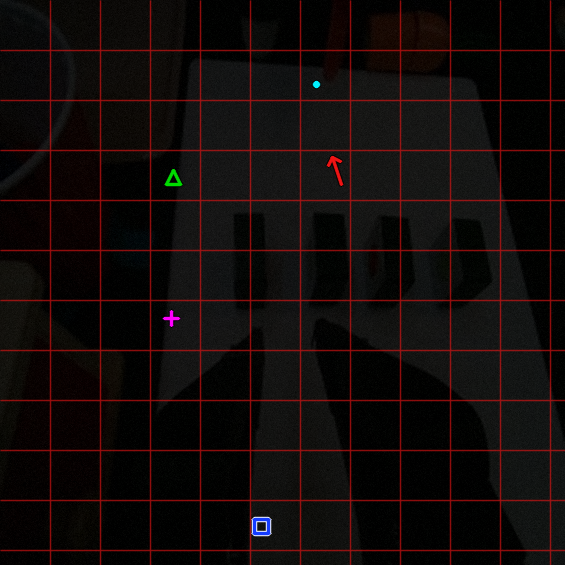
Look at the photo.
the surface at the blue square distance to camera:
19.4 cm
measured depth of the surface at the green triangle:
26.1 cm
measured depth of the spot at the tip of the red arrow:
27.7 cm
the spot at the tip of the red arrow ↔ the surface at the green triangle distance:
12.6 cm
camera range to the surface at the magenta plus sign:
22.7 cm
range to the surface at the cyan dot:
30.0 cm
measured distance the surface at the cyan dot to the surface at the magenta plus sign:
19.7 cm
